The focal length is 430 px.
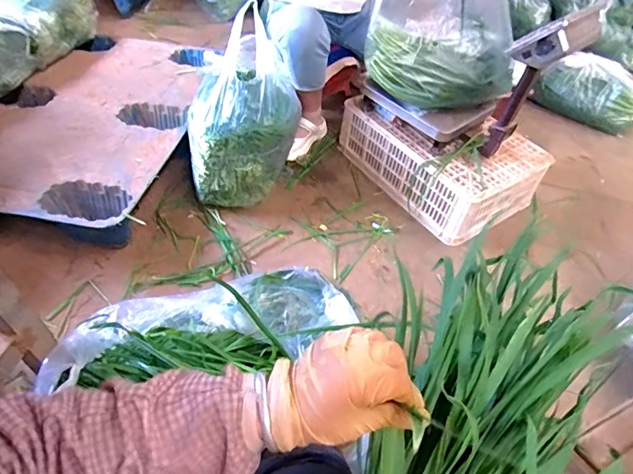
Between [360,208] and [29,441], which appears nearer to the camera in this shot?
[29,441]

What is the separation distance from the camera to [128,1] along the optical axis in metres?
2.092

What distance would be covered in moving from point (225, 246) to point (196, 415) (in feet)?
2.933

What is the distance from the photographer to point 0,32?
1242 mm

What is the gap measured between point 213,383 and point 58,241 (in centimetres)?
101.6

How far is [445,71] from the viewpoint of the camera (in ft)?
3.977

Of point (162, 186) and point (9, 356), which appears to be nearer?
point (9, 356)

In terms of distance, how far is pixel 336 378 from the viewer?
0.292 m

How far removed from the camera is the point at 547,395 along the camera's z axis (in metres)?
0.321

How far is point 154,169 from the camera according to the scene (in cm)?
117.2

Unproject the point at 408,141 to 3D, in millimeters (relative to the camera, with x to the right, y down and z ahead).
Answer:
(277, -286, 1293)

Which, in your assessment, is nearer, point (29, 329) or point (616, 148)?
point (29, 329)

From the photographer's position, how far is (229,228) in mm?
1219

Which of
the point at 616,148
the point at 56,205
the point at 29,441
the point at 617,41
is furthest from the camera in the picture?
the point at 617,41

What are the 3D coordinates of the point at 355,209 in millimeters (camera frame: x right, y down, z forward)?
(119, -83, 1319)

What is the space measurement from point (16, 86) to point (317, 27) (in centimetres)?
96.4

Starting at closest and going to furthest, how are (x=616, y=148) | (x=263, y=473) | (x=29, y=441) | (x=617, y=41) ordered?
(x=29, y=441) < (x=263, y=473) < (x=616, y=148) < (x=617, y=41)

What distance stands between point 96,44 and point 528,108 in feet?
5.776

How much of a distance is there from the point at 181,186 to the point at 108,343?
2.421 feet

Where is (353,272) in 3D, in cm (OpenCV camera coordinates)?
(10.1, 9.7, 115.4)

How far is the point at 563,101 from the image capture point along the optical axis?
1740 mm

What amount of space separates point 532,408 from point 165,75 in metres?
1.541

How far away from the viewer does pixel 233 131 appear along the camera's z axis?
1.071 meters
